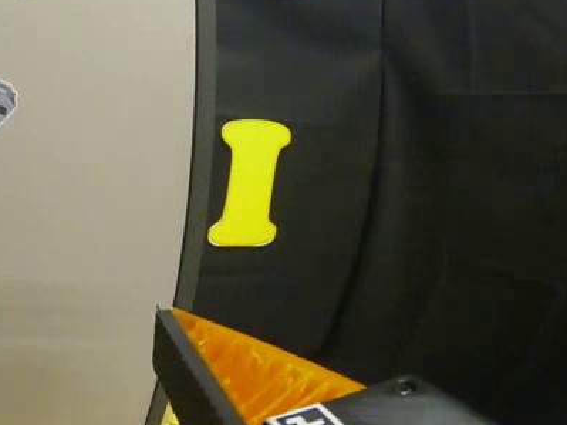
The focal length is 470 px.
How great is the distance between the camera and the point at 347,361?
1223 millimetres

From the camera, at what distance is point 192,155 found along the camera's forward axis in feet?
1.165

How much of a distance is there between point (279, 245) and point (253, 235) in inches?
3.09

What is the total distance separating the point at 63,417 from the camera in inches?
15.47

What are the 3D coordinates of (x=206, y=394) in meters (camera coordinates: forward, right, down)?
(0.108, -0.013, 0.052)

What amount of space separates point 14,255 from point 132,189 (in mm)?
118

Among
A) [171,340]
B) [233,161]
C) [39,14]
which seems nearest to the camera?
[171,340]

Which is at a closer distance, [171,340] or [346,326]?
[171,340]

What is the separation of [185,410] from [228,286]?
99.7cm

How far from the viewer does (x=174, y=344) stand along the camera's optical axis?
0.439ft

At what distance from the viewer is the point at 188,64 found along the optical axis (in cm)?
33.4

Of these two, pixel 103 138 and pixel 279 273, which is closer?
pixel 103 138

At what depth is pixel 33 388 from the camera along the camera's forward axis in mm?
371

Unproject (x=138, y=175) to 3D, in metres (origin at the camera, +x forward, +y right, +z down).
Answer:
(0.343, -0.114, -0.033)

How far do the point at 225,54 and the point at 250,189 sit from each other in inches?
13.70

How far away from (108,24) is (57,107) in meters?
0.086

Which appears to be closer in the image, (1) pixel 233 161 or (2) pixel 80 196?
(2) pixel 80 196

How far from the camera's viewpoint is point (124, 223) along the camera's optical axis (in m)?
0.350

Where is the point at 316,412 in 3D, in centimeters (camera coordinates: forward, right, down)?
(9.5, 1.3, 5.0)

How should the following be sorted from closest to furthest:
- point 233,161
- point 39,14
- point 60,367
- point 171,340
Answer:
point 171,340
point 39,14
point 60,367
point 233,161

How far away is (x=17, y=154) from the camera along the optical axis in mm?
304

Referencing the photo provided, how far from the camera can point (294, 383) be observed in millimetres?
115

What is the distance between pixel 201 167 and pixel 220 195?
67.3 centimetres
